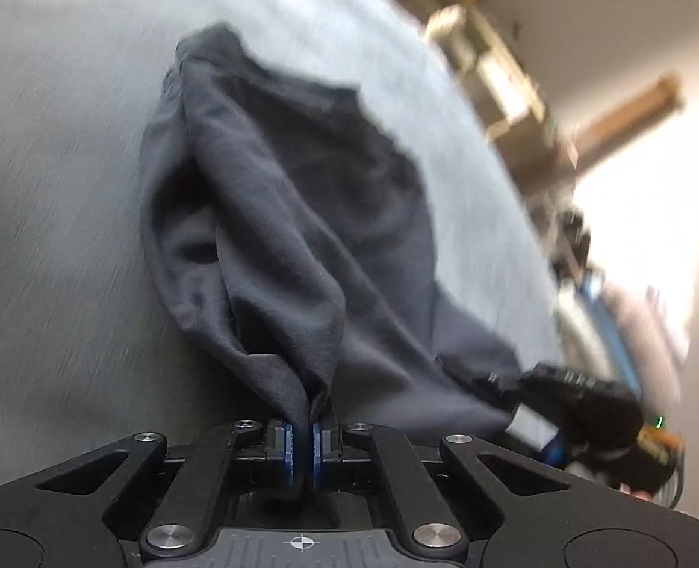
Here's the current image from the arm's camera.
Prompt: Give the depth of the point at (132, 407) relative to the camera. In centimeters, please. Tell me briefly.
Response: Seen from the camera, the point at (132, 407) lies at a depth of 13.8cm.

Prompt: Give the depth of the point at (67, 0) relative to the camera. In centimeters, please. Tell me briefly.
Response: Seen from the camera, the point at (67, 0) lies at a depth of 17.7cm.

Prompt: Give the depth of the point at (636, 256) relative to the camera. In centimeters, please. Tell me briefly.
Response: Seen from the camera, the point at (636, 256) lies at a depth of 166.6cm.

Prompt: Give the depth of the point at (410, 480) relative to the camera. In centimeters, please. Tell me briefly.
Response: Seen from the camera, the point at (410, 480) lies at a depth of 7.7cm.

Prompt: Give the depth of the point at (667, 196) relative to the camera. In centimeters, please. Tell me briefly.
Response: Seen from the camera, the point at (667, 196) lies at a depth of 158.4cm.

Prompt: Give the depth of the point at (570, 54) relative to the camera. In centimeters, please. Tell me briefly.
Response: Seen from the camera, the point at (570, 54) lies at a depth of 173.2cm.

